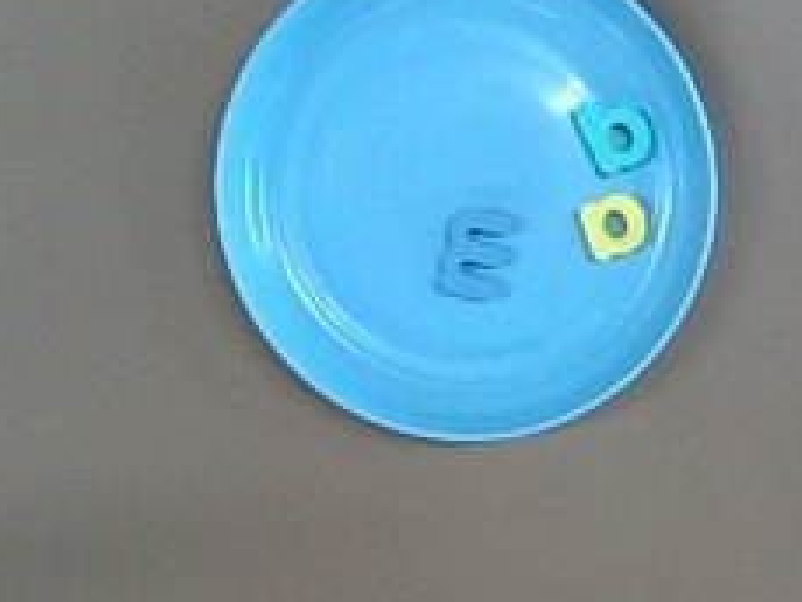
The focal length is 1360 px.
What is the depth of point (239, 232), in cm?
53.7
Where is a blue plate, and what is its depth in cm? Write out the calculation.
Location: (464, 183)
Endpoints: (218, 187), (716, 187)
Apparent span = 716 - 218 = 498 px
True span ≈ 19.6 cm
Distance = focal length · true span / apparent span = 1360 · 19.6 / 498 = 53.5 cm
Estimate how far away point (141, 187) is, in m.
0.554
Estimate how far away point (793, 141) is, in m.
0.557
